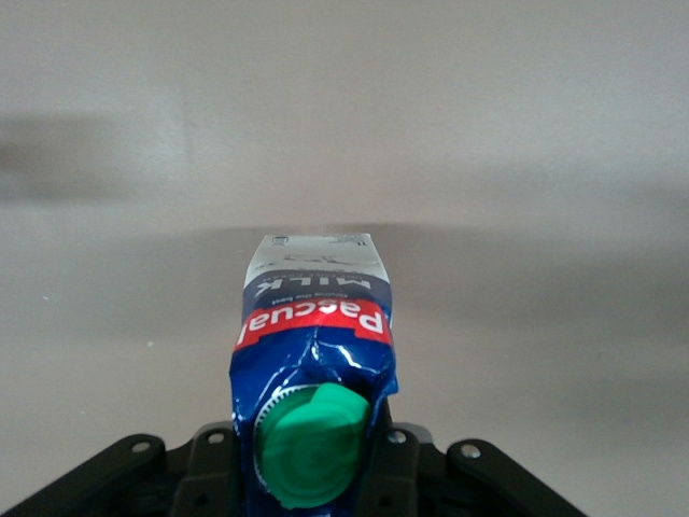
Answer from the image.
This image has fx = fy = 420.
Prompt: Tell me the distance between the camera and the spot at pixel <660, 218>. Use a full sentence.
Response: The depth at the spot at pixel <660, 218> is 16 in.

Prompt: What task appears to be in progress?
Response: Grasping a milk carton.

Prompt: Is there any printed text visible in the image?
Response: Yes, there is.

Prompt: how far behind the spot at pixel <241, 430>, depth-wise, is the spot at pixel <106, 257>? Use a full sentence.
Response: The camera's distance to the spot at pixel <106, 257> is greater than its distance to the spot at pixel <241, 430> by 11 in.

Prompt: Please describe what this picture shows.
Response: A carton of Pascual milk with a green cap is held between two black gripper fingers above a plain, light greyish surface.

